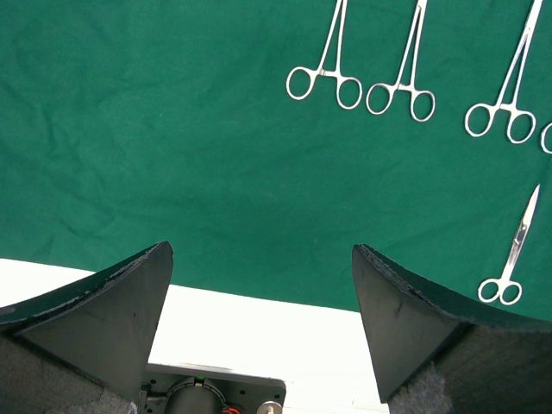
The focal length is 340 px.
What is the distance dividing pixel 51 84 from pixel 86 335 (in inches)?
11.74

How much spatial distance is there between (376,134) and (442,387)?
28.3cm

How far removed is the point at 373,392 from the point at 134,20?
1.513 ft

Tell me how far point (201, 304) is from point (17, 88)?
262mm

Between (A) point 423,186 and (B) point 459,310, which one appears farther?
(A) point 423,186

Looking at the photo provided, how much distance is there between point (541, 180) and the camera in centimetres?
34.3

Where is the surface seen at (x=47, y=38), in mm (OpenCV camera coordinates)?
(-194, -148, 288)

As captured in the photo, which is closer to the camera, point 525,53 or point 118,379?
point 118,379

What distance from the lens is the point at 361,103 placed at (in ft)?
1.034

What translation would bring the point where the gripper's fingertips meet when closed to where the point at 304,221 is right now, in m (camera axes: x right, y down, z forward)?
(0.035, -0.007, 0.191)

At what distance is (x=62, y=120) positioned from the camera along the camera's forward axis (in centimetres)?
30.4

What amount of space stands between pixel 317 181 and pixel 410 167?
9.3 cm

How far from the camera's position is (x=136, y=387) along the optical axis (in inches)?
4.43

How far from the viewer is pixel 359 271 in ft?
0.458

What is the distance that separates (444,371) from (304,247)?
27.9 cm

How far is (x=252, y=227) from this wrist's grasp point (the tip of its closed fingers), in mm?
191

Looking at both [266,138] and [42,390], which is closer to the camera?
[42,390]

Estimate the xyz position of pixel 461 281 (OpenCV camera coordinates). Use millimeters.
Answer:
(205, 77, 367)

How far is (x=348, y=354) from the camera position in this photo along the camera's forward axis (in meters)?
0.384

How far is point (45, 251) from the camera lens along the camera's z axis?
13.13 inches

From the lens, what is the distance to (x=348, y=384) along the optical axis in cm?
39.4

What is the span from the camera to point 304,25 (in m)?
0.296

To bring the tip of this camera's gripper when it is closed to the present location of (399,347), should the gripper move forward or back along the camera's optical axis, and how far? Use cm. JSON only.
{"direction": "back", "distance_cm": 5.6}

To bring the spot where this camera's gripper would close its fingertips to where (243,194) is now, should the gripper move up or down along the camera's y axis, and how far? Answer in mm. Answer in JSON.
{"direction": "up", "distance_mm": 33}

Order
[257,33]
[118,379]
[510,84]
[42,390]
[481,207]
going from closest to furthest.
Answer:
[42,390] < [118,379] < [257,33] < [510,84] < [481,207]

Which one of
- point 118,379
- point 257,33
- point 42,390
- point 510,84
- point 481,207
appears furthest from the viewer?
point 481,207

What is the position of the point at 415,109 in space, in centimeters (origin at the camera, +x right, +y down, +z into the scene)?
(13.4, -9.6, 31.9)
